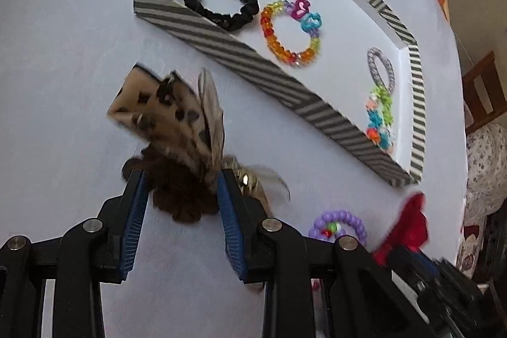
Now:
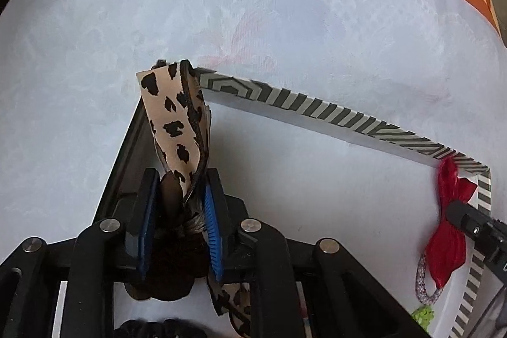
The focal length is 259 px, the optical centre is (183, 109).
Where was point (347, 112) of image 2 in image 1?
out of view
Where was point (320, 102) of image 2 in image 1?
out of view
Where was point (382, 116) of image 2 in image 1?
out of view
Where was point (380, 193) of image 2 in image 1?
out of view
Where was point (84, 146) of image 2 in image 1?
out of view
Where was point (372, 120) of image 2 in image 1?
out of view
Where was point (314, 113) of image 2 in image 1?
out of view
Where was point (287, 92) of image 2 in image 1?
out of view
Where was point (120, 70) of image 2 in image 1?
out of view
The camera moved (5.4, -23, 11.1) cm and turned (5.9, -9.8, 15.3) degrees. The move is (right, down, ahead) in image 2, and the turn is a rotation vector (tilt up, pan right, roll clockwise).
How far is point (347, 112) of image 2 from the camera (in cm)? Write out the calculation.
In image 1: out of view, so can't triangulate
Depth ~ 13.1 cm
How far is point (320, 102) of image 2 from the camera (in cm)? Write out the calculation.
In image 1: out of view, so can't triangulate
Depth ~ 13.2 cm
